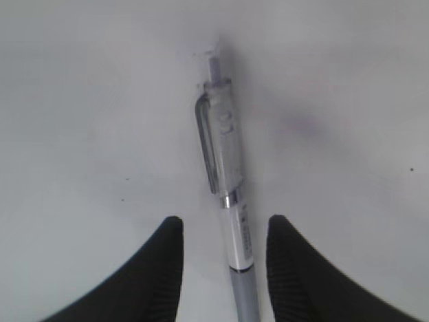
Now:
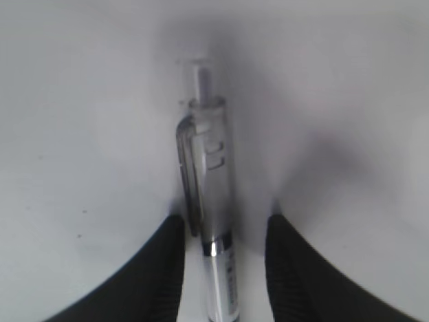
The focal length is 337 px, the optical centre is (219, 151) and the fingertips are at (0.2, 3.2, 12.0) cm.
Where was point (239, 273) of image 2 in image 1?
[251, 224]
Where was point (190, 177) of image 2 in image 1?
[207, 143]
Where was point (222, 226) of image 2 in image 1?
[234, 182]
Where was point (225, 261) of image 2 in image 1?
[239, 211]
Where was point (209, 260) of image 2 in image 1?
[225, 211]
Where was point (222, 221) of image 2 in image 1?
[234, 177]
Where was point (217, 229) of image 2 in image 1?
[231, 184]
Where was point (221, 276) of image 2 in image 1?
[236, 224]
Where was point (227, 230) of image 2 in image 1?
[239, 184]
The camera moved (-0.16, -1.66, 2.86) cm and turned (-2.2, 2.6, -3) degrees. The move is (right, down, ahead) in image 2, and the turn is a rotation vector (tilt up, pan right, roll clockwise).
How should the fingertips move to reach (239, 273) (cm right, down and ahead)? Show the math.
Same point in image 1: (251, 224)
Lens distortion: small
Corrected for the turn = (251, 224) rotated by (2.2, -2.6, 3) degrees = (232, 212)
Disparity in y = 212 - 273 = -61 px
Pixels from centre = 212 - 151 = 61 px
Depth = (focal length * move down - pixels from centre * move ahead) / disparity = (337 * (-1.66) - 61 * 2.86) / (-61) = (-559.42 - 174.46) / (-61) = -733.88 / (-61) = 12.0 cm
Right of the camera = (x - centre x) * depth / focal length = (239 - 219) * 12.0 / 337 = 0.7 cm
Down from the camera = (y - centre y) * depth / focal length = (273 - 151) * 12.0 / 337 = 4.3 cm
From the fingertips = (right, down, depth) - fingertips = (0.7, 4.3, 12.0) - (0.2, 3.2, 12.0) = (0.5, 1.1, 0.0) cm
Between the fingers? maybe
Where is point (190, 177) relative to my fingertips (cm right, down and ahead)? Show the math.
Same point in image 1: (207, 143)
Lens distortion: small
Corrected for the turn = (207, 143) rotated by (2.2, -2.6, 3) degrees = (192, 129)
Disparity in y = 129 - 177 = -48 px
Pixels from centre = 129 - 151 = -22 px
Depth = (focal length * move down - pixels from centre * move ahead) / disparity = (337 * (-1.66) - (-22) * 2.86) / (-48) = (-559.42 - (-62.92)) / (-48) = -496.5 / (-48) = 10.3 cm
Right of the camera = (x - centre x) * depth / focal length = (190 - 219) * 10.3 / 337 = -0.9 cm
Down from the camera = (y - centre y) * depth / focal length = (177 - 151) * 10.3 / 337 = 0.8 cm
From the fingertips = (right, down, depth) - fingertips = (-0.9, 0.8, 10.3) - (0.2, 3.2, 12.0) = (-1.1, -2.4, -1.7) cm
Between the fingers? no
